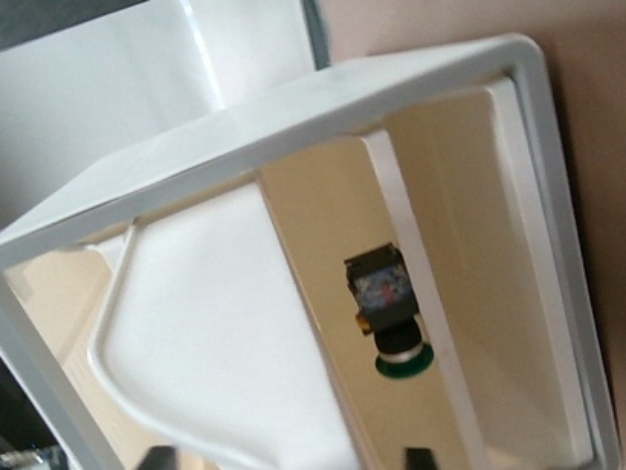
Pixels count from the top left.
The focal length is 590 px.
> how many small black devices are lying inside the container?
just one
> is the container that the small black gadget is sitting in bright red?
no, the container is white or pale grey on the outside with a cream-looking inside.
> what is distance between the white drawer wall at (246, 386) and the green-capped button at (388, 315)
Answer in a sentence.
I get 207 mm.
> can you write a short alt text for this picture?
a tilted view into a pale open compartment with a small dark object inside.
